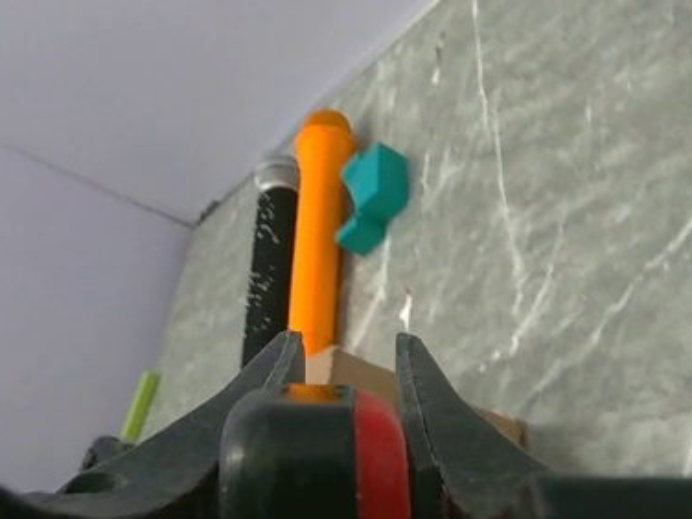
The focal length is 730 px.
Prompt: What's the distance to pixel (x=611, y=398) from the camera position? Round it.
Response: ~0.28 meters

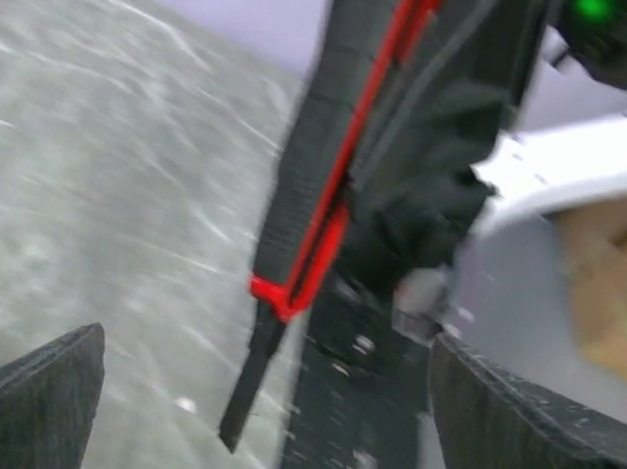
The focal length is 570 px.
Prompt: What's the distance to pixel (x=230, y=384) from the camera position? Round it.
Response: ~0.40 meters

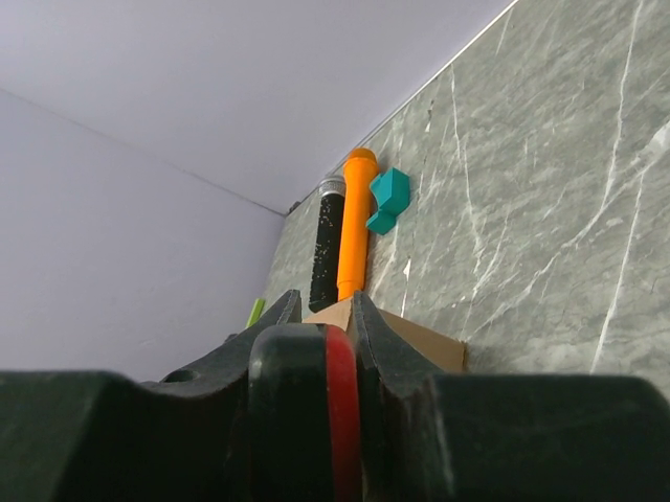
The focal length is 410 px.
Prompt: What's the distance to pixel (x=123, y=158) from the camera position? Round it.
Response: ~0.85 meters

